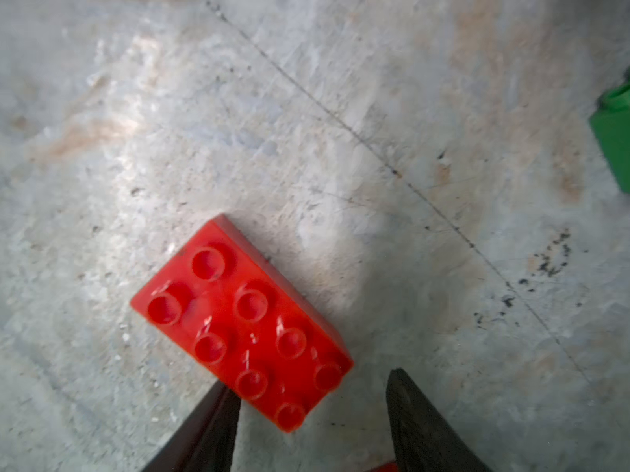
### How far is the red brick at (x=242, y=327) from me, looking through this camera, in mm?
79 mm

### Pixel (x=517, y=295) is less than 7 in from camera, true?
yes

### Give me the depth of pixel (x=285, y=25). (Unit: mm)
88 mm

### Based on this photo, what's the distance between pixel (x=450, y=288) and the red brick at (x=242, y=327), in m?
0.090 m

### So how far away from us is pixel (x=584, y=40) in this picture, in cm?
11.3 cm

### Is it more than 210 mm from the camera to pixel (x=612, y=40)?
no

